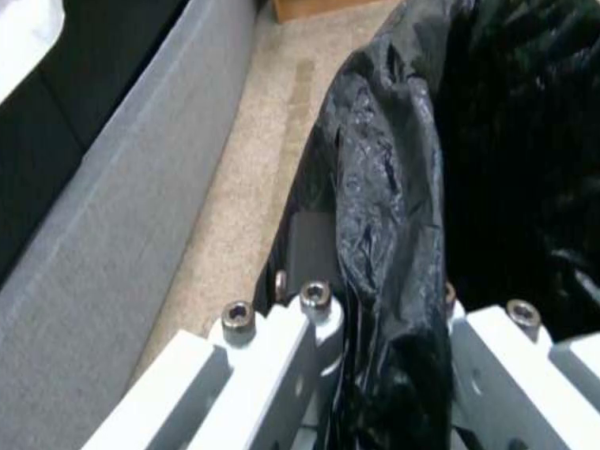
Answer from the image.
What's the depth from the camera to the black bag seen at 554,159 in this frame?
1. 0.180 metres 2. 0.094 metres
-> 1. 0.180 metres
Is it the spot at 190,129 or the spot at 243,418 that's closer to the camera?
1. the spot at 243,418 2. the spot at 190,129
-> 1. the spot at 243,418
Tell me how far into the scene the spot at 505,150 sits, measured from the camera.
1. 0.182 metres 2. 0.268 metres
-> 1. 0.182 metres
